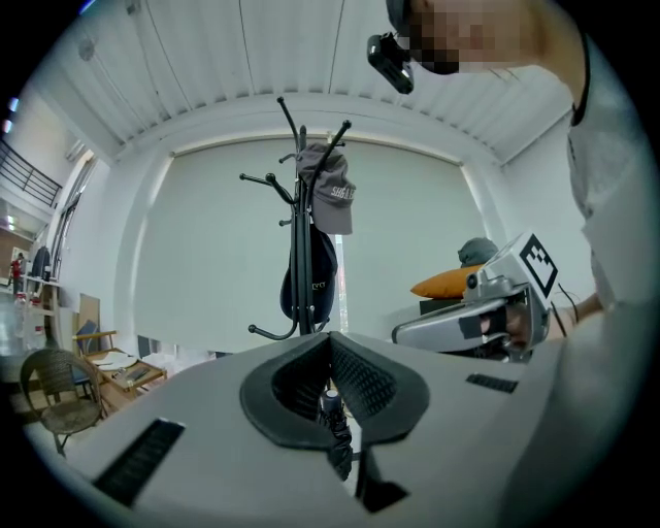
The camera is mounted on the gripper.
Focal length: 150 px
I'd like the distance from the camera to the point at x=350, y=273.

Measured from the camera, the point at x=350, y=273 is 1013mm away.

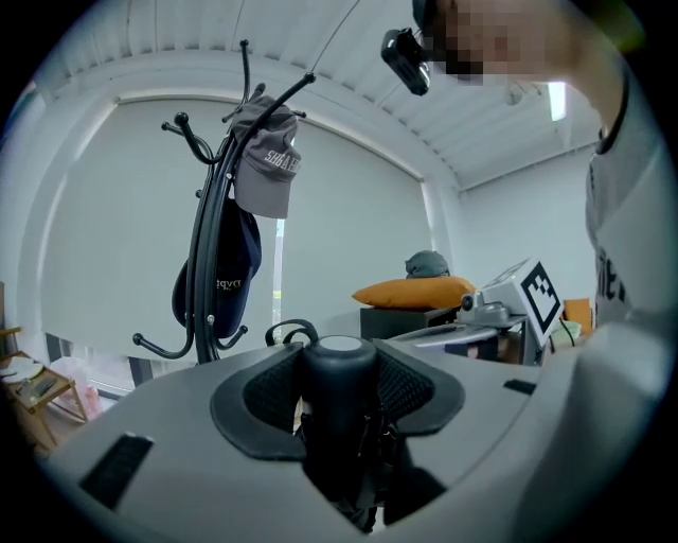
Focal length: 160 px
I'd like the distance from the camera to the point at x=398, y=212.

Measured from the camera, the point at x=398, y=212 is 1516mm away.

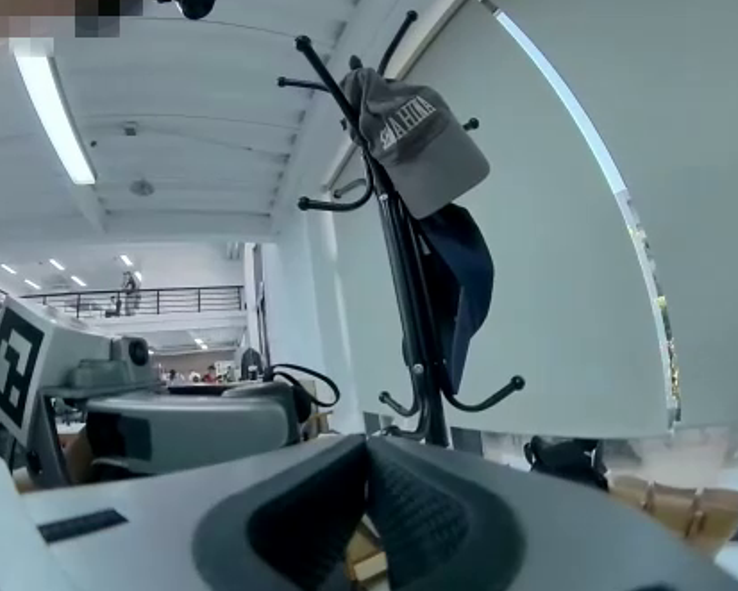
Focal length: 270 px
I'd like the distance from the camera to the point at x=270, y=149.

Measured from the camera, the point at x=270, y=149 is 2161mm away.

